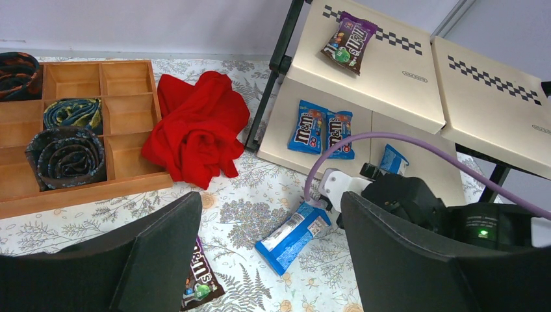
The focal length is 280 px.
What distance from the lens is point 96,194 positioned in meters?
0.415

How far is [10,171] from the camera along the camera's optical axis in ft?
1.374

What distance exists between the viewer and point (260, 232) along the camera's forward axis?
0.476 m

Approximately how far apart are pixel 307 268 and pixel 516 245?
286 millimetres

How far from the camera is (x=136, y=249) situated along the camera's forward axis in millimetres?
77

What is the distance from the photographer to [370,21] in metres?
0.450

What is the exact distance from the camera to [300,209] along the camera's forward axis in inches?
19.47

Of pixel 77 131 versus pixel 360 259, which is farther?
pixel 77 131

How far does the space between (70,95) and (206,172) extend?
0.305 metres

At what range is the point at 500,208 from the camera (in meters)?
0.292

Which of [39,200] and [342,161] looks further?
[342,161]

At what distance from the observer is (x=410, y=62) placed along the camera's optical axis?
0.450 m

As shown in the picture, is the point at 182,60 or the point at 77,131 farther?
the point at 182,60

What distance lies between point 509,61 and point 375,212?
839 mm

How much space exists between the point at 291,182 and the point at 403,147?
28.6 cm

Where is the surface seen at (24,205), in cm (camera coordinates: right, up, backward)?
(-34.6, -6.3, -37.8)

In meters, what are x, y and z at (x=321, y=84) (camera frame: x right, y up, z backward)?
(0.060, 0.100, -0.375)

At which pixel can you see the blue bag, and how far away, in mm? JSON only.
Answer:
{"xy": [292, 236], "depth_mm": 463}
